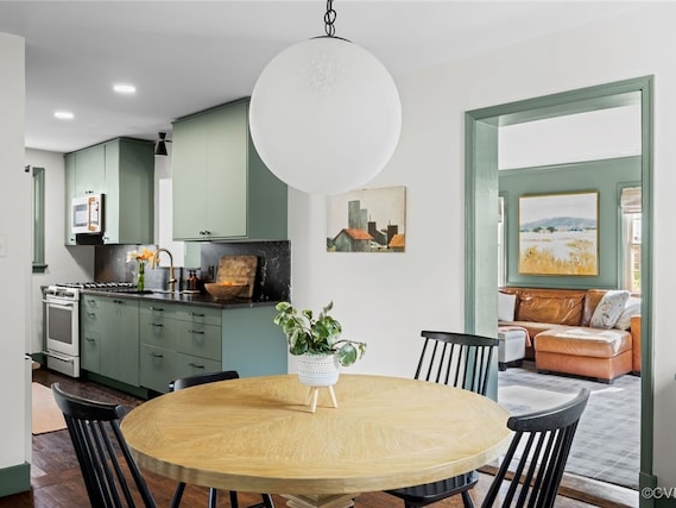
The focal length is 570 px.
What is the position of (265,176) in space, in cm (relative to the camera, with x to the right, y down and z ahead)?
(-55, -59, 437)

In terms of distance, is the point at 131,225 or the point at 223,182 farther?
the point at 131,225

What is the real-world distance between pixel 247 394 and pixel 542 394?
12.2 feet

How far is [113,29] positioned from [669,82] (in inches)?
108

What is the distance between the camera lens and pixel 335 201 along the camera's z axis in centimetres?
411

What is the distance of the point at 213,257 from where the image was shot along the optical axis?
5239mm

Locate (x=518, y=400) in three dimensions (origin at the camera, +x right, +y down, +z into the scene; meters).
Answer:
(1.52, 1.23, 4.83)

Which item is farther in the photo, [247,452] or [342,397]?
[342,397]

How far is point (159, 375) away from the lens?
15.1 feet

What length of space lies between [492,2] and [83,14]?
1968 millimetres

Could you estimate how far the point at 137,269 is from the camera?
20.2ft

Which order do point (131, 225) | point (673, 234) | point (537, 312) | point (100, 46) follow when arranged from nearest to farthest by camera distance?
point (673, 234) → point (100, 46) → point (131, 225) → point (537, 312)

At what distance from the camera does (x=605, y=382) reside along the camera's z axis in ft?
18.3

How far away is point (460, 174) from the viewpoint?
134 inches

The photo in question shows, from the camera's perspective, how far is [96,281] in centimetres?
684

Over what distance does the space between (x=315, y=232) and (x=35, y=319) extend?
152 inches

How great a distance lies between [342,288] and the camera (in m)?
4.07

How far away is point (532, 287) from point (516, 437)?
6402 millimetres

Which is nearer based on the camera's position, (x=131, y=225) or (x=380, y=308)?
(x=380, y=308)

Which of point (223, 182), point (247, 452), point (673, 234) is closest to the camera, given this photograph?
point (247, 452)

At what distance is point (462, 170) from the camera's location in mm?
3383

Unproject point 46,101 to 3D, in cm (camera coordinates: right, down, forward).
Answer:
(-224, -117, 440)

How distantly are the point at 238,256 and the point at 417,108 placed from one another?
211 centimetres
